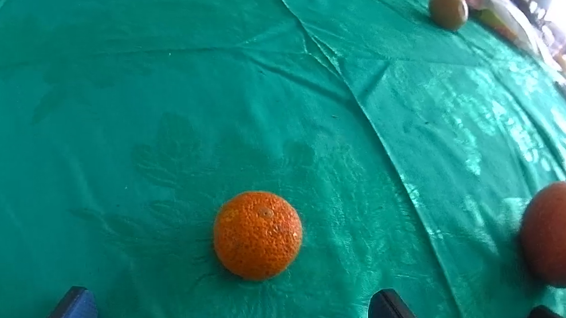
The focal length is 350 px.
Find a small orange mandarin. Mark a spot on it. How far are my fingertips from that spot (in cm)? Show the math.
Where the fingertips would meet: pixel (229, 285), depth ≈ 13.1 cm
Small orange mandarin: pixel (258, 228), depth ≈ 11.8 cm
Forward = object depth - fingertip depth = 11.8 - 13.1 = -1.3 cm
Right of the fingertips ≈ 1.0 cm
Down from the fingertips ≈ -2.3 cm
Total distance = √(forward² + right² + down²) = √((-1.3)² + 1.0² + (-2.3)²) = 2.8 cm
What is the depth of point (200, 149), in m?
0.161
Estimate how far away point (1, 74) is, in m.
0.169
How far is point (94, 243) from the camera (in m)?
0.128
